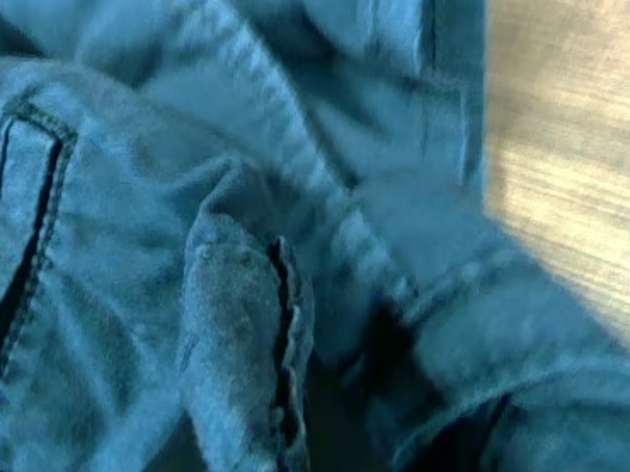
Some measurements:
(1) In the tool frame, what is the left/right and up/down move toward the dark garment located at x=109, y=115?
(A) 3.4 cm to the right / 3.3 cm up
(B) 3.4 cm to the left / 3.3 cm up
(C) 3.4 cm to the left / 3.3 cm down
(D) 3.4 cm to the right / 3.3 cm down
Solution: B
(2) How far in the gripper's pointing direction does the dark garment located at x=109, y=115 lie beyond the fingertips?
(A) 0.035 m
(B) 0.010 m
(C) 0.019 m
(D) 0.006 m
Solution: A
